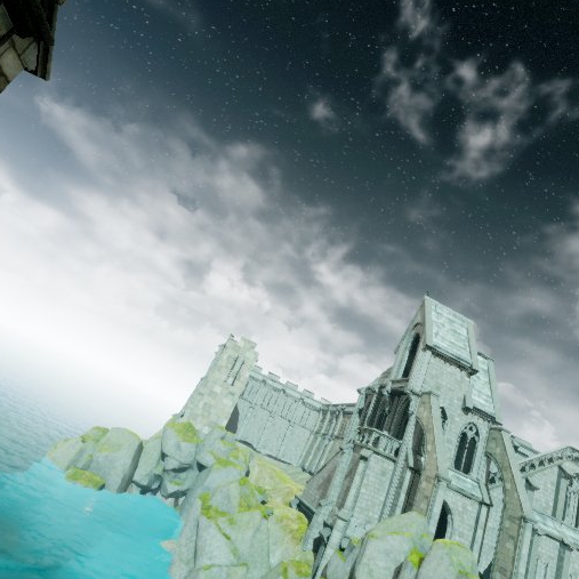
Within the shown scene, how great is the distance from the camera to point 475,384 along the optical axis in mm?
32160

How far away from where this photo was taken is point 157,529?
34961mm

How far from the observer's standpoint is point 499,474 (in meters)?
30.0

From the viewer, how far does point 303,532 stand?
28309mm

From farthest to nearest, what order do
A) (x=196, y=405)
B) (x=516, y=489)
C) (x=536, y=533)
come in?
(x=196, y=405) > (x=536, y=533) > (x=516, y=489)

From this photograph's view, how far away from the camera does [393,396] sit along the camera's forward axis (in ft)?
108

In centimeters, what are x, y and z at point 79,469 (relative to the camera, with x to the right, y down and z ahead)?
(-2124, 1834, 3649)

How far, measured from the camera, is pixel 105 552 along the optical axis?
26.4 metres

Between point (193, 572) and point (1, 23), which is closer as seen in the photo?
point (1, 23)

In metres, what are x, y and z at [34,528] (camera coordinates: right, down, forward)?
(-21.09, 19.85, 29.72)

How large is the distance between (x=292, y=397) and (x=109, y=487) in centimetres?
3248

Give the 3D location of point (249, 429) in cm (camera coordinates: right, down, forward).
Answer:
(-655, 2334, 5947)

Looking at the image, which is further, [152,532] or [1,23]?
[152,532]

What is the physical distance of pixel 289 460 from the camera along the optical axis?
59.4 metres

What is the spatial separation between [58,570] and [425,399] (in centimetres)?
2955

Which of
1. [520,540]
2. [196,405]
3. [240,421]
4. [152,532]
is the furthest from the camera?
[240,421]

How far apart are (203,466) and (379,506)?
24196 mm

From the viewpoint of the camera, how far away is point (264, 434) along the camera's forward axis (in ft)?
195

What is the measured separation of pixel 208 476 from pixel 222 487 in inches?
510

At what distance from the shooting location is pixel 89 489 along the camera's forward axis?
3485 centimetres

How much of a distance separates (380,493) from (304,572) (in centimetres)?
767

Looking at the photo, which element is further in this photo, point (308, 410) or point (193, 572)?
point (308, 410)

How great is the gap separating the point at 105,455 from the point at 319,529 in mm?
24112
